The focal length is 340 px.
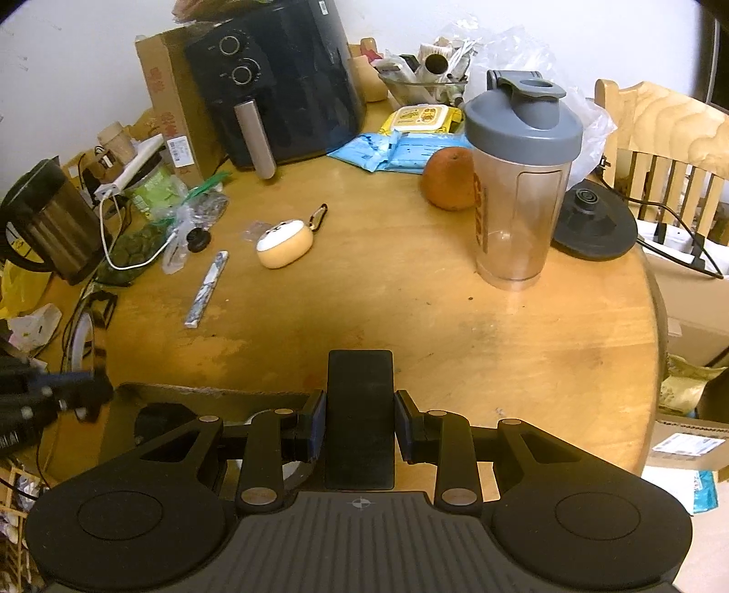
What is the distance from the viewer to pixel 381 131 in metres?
0.517

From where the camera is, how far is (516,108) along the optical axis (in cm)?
17.4

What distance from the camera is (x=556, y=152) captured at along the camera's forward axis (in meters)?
0.180

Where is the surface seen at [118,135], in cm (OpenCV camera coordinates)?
(-41.3, -30.9, 41.3)

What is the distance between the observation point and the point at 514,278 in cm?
30.3

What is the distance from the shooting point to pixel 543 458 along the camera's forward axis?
7.2cm

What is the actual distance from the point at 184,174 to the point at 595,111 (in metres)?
0.669

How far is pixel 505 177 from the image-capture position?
0.710 ft

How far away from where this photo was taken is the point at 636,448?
20.2 centimetres

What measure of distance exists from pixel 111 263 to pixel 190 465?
0.552 meters

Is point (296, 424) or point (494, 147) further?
point (494, 147)

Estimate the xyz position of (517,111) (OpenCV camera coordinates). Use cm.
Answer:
(10.2, -13.3, 17.4)

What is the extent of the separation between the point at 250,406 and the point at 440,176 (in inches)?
12.26

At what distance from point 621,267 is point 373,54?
1.699 ft

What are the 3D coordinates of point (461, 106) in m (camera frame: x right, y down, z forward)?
(0.168, -0.347, 0.470)

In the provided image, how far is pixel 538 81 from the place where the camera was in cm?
16.5

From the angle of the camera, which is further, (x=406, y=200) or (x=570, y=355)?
(x=406, y=200)

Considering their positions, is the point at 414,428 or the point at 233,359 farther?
the point at 233,359

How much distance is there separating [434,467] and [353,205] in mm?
342

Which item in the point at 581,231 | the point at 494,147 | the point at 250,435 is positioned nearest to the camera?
the point at 250,435

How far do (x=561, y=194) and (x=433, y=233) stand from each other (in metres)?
0.178

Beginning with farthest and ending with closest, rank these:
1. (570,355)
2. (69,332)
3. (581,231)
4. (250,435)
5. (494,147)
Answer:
(69,332) > (581,231) > (570,355) > (494,147) > (250,435)

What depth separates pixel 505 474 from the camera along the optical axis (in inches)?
2.85
